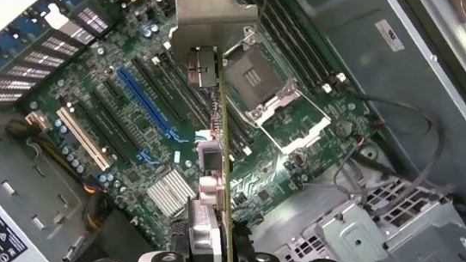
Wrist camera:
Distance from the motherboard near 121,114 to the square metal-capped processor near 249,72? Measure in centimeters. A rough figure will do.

16 cm

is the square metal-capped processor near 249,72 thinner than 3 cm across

No

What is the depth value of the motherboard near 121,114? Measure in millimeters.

392 mm

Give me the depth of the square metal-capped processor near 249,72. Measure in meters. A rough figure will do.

0.39 m

